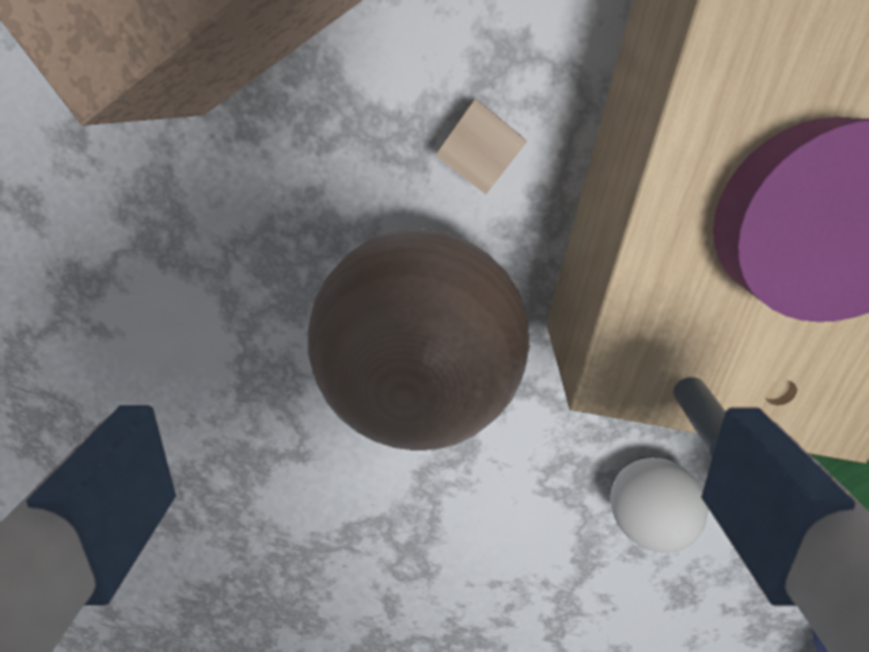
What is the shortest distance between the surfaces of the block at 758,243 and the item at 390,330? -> 1 centimetre
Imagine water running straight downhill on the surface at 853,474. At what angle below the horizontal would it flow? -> 90 deg
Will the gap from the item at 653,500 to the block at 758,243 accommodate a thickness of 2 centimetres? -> yes
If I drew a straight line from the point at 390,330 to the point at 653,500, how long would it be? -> 12 centimetres
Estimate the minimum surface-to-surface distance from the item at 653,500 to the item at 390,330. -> 7 centimetres
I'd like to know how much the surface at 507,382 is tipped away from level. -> 53 deg
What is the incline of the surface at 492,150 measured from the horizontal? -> 0 deg
